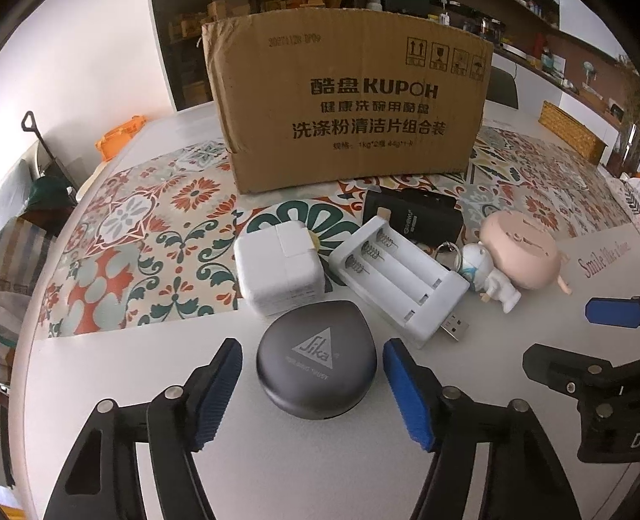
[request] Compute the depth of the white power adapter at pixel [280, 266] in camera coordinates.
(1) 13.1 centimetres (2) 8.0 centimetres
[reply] 1
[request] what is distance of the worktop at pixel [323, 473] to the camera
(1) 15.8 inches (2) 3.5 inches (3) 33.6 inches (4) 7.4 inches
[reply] 2
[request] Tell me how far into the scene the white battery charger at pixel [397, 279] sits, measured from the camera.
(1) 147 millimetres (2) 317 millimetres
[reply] 1
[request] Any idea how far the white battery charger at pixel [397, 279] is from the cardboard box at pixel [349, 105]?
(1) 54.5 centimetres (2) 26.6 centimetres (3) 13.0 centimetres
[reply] 3
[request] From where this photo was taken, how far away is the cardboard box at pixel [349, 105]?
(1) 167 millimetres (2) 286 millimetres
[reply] 1
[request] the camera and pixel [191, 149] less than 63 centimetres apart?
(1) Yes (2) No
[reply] 1
